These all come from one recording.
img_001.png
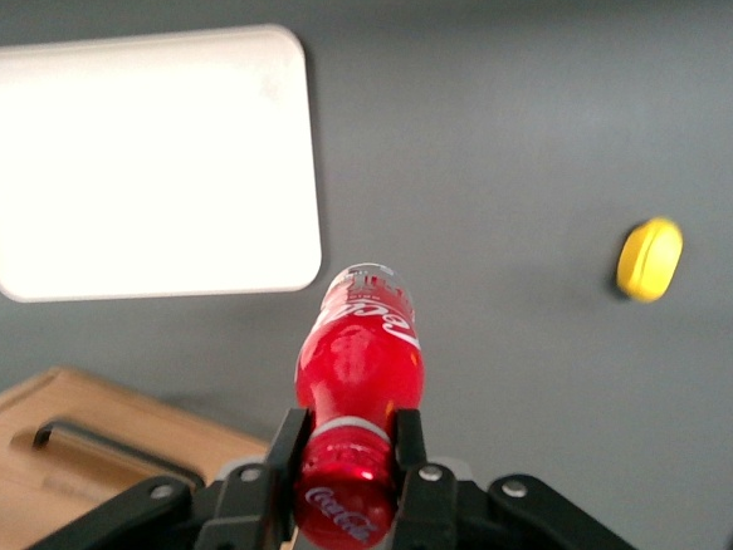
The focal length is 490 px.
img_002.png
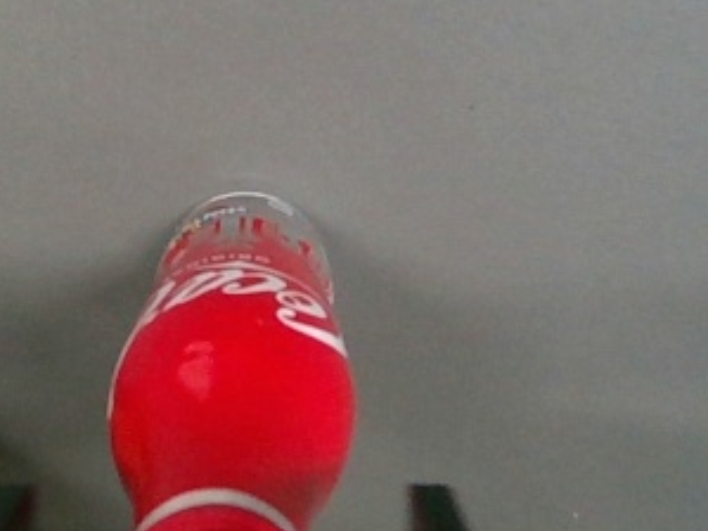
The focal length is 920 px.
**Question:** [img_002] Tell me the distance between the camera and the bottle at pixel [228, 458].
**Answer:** 15.8cm

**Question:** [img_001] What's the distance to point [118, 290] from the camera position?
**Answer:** 54.2cm

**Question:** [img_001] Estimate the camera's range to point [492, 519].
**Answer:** 9.9cm

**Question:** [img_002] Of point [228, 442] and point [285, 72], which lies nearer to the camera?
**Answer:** Point [228, 442]

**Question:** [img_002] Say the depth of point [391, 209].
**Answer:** 29.6cm

